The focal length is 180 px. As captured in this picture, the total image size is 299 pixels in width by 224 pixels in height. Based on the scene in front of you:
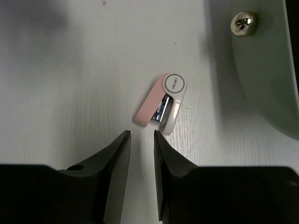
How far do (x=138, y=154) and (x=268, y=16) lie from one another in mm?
177

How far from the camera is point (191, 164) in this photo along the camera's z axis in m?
0.084

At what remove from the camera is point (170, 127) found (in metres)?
0.189

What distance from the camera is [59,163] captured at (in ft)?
0.660

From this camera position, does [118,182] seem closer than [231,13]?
Yes

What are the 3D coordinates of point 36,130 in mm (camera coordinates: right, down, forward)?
(-127, 18, 204)

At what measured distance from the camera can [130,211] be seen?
200mm

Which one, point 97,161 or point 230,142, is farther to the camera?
point 230,142

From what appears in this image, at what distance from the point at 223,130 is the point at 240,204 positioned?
0.653ft

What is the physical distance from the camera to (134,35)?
0.731ft

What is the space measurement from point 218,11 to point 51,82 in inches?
8.83

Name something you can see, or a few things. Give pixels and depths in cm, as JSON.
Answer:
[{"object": "shiny round knob", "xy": [244, 23], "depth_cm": 16.3}]

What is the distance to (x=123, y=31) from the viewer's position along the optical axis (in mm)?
223

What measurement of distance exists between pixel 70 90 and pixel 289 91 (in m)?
0.208

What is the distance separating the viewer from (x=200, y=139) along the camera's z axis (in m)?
0.213

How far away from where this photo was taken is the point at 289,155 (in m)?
0.217

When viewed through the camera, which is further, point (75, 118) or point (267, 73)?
point (75, 118)

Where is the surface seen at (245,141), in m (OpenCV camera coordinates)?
(0.114, 0.032, 0.215)
